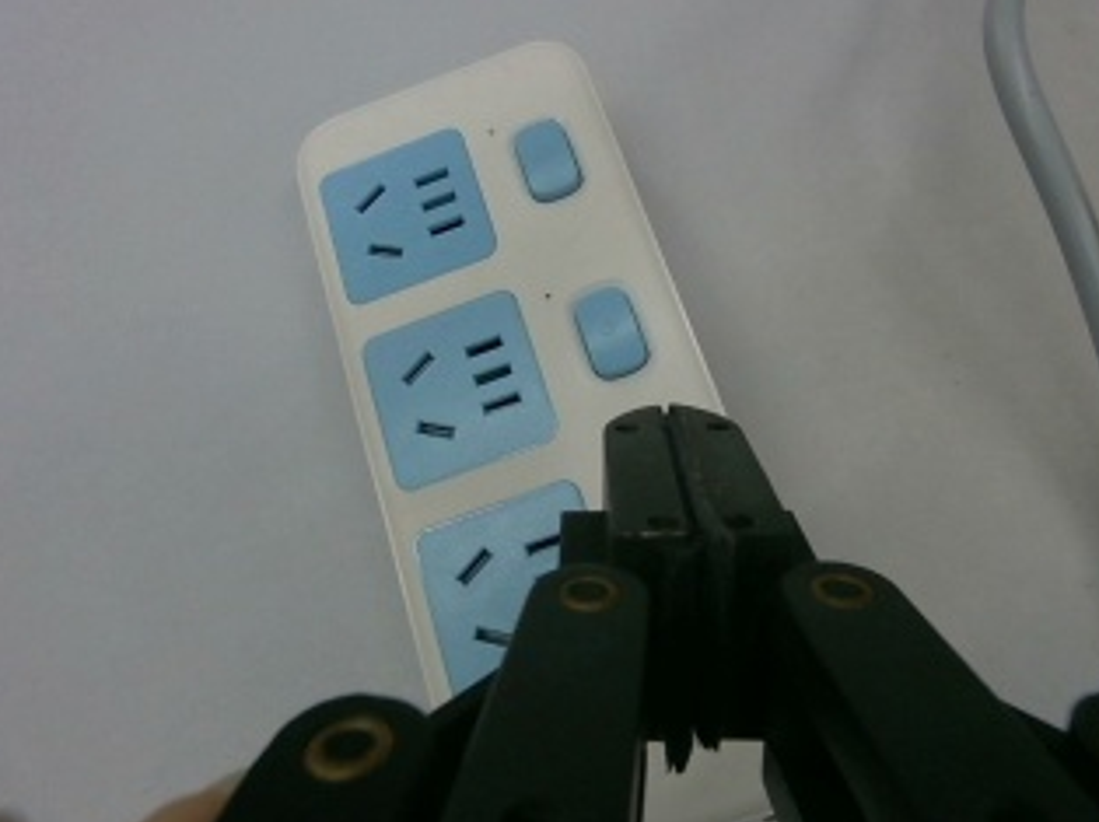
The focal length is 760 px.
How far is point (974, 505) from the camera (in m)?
0.17
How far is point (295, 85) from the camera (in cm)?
21.6
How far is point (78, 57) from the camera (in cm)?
22.8
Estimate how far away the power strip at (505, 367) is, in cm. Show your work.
Physical size ≈ 7.0 cm
Edges: (355, 406), (683, 322)
Apparent size = sqrt((683 - 355)^2 + (406 - 322)^2) = 339 px
Depth = focal length * physical size / apparent size = 760 * 7.0 / 339 = 15.7 cm
